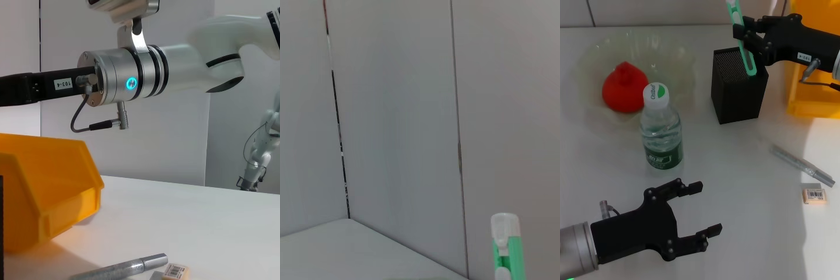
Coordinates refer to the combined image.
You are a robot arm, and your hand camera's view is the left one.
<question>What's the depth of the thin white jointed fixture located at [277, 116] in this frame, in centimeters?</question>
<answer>175.5 cm</answer>
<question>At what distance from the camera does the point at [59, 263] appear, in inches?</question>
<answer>15.4 in</answer>
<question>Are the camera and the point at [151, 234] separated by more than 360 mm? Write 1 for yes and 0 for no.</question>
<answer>1</answer>
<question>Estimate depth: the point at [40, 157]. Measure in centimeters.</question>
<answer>51.7 cm</answer>
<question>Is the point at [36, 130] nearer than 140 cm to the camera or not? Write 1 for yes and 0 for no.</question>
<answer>1</answer>
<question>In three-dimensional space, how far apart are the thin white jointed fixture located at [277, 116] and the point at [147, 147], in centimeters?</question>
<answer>114.6 cm</answer>
